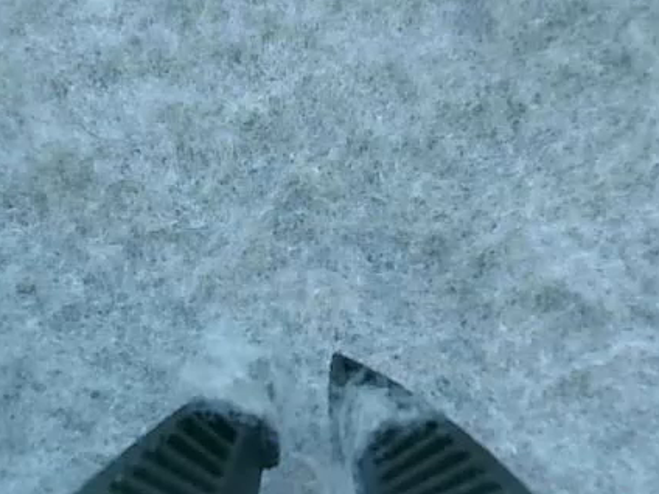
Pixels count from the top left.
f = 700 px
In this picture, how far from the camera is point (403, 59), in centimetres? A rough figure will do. 14 centimetres.
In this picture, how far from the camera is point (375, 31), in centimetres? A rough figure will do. 14 centimetres.
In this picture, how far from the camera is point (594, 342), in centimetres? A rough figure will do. 13 centimetres.
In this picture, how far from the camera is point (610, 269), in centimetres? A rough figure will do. 13 centimetres.
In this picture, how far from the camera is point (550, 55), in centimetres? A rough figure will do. 14 centimetres.
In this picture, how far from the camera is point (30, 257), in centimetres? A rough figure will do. 14 centimetres.
